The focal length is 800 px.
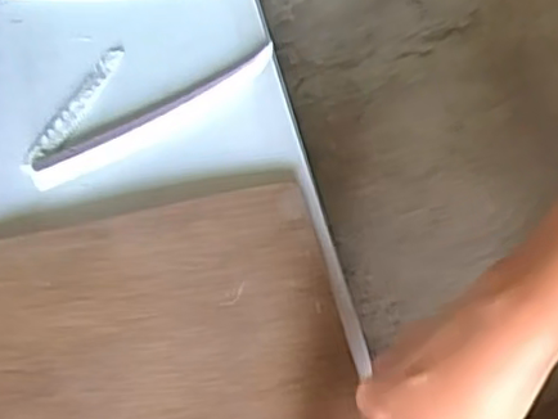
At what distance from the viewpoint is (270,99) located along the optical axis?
1.807 ft

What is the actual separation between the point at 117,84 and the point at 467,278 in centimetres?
28.6

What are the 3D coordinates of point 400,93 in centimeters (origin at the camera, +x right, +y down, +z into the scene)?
(10.3, -9.8, 66.5)

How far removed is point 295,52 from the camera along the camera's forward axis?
0.684 m

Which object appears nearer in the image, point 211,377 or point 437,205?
point 211,377

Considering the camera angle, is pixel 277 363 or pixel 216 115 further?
pixel 216 115

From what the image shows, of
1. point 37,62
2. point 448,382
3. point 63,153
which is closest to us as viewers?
point 448,382

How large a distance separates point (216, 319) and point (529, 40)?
1.373 ft

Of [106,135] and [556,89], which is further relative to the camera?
[556,89]

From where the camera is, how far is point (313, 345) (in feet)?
1.475

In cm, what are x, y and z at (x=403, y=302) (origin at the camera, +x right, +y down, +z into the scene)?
(8.7, 6.5, 56.0)

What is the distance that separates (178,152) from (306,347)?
16.1 cm

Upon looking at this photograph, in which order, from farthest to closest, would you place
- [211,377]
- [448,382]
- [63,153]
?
[63,153] > [211,377] > [448,382]

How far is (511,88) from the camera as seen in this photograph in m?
0.670

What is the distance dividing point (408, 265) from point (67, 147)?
251mm

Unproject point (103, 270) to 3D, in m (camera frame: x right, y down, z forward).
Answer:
(-0.101, 0.035, 0.469)

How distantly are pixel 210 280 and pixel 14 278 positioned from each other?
110 millimetres

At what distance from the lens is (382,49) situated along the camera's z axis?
69.2cm

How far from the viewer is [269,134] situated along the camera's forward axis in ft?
1.787

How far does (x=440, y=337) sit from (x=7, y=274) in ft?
0.843

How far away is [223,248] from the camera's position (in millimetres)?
480

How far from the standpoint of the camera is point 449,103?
660mm

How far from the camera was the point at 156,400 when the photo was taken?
1.423ft
